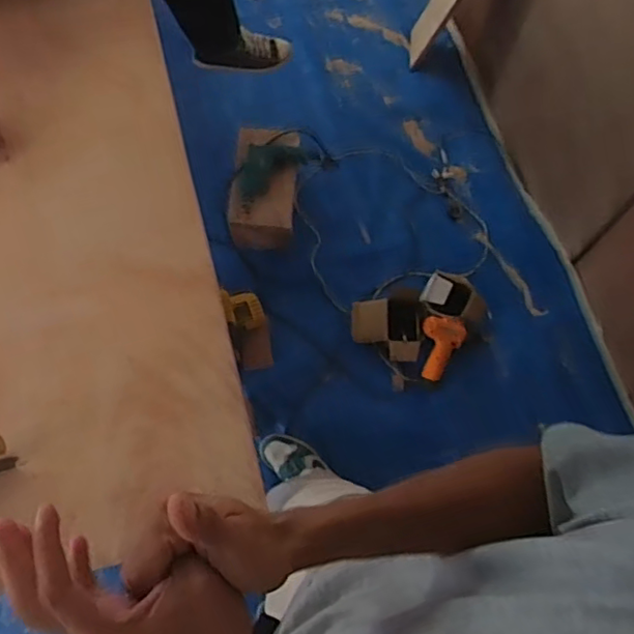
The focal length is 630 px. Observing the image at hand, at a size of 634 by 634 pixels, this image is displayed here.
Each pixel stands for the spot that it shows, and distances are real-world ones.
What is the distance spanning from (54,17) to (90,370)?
0.740 metres

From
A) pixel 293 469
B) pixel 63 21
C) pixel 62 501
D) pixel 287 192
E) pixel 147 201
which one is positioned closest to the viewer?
pixel 62 501

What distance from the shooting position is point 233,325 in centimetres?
175.9

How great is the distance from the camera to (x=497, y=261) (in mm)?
2025

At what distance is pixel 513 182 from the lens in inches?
83.34

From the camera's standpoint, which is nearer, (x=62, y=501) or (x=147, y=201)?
(x=62, y=501)

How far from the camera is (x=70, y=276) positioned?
3.427 ft

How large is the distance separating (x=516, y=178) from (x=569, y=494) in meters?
1.915

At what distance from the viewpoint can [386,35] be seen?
250.5 centimetres

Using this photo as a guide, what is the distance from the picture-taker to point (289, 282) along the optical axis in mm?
1899

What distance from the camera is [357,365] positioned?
6.080 feet

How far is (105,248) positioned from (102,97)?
31.4 cm

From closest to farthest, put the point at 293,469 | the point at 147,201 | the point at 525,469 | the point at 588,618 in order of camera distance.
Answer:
the point at 588,618, the point at 525,469, the point at 147,201, the point at 293,469

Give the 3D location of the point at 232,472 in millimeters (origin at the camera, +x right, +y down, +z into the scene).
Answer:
(-128, 236, 958)

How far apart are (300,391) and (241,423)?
83.5cm

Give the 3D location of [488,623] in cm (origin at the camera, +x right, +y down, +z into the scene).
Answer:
(9.7, 17.3, 35.6)

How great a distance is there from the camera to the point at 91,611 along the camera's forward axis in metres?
0.345

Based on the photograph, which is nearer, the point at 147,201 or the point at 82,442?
the point at 82,442

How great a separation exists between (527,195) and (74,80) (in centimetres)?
146.8

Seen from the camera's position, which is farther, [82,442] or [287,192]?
[287,192]

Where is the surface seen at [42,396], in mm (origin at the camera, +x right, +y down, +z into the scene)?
(-419, 121, 966)

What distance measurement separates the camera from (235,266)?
1957mm

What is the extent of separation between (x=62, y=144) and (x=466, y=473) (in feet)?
3.217
